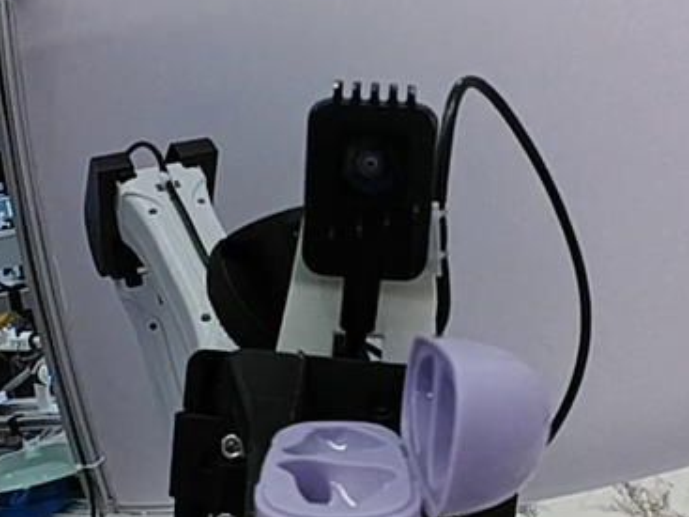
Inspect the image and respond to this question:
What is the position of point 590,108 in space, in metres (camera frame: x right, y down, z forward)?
(0.273, -0.165, 0.670)

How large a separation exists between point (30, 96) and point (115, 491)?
1.707 ft

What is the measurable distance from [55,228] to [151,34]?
261 millimetres

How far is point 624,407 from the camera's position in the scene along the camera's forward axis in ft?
2.356

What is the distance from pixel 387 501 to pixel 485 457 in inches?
0.60

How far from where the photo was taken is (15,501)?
756 mm

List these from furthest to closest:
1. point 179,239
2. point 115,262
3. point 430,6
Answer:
point 430,6 > point 115,262 > point 179,239

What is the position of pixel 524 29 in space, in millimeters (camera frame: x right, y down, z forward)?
(198, -249, 660)

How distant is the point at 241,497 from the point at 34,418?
1165 millimetres

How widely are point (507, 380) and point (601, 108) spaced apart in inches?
26.32

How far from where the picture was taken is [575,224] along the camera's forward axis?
2.270 feet

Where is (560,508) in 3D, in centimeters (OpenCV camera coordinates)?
(23.4, 27.1, 64.1)

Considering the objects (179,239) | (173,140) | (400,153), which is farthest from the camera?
(173,140)

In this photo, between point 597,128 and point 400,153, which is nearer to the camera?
point 400,153

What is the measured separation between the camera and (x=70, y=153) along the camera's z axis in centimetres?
72.1

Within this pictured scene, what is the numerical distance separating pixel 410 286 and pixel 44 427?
3.808ft

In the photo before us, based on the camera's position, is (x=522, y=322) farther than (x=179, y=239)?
Yes

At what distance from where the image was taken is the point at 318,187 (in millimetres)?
177

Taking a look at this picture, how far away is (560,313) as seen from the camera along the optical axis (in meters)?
0.707

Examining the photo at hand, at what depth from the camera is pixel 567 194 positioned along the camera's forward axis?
68.7 centimetres

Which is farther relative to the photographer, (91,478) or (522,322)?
(91,478)

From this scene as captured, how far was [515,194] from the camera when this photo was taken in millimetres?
693

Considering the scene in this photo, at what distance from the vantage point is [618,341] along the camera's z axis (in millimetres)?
708
